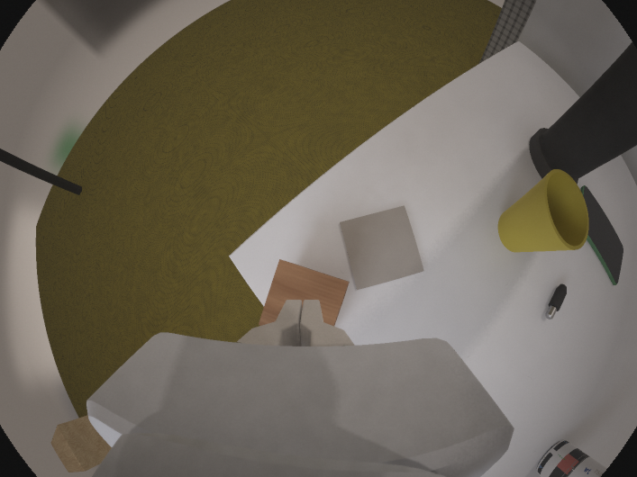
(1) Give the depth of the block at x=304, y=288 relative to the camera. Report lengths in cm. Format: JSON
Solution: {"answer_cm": 15.4}
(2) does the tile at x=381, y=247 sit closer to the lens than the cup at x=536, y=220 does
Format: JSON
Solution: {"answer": false}
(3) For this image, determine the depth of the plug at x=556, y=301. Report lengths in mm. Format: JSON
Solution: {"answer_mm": 145}
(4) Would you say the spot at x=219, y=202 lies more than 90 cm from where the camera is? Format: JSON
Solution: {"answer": true}
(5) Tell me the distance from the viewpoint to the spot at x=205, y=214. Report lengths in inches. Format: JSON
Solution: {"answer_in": 51.3}
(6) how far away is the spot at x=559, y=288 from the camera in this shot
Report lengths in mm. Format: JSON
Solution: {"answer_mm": 148}
